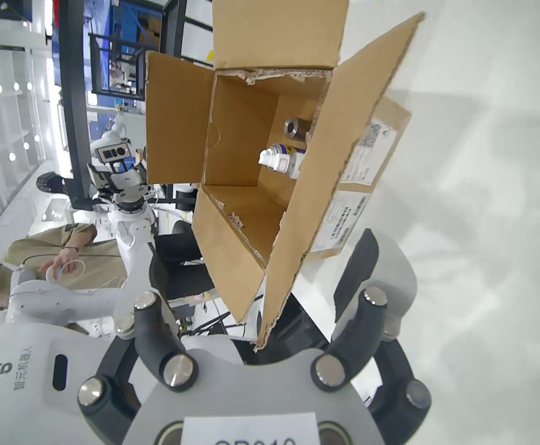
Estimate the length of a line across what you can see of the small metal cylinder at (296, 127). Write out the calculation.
Actual span ≈ 3.6 cm
Endpoints: (293, 138), (300, 118)
Span in the image = √((300 - 293)² + (138 - 118)²) = 21 px
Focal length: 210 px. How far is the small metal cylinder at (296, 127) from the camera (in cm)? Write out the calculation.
Distance = focal length · actual span / span in the image = 210 · 3.6 / 21 = 36.0 cm
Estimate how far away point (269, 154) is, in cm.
34.5
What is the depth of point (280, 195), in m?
0.485
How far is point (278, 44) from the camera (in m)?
0.215
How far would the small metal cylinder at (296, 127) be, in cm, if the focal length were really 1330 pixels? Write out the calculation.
Distance = focal length · actual span / span in the image = 1330 · 3.6 / 21 = 228.0 cm
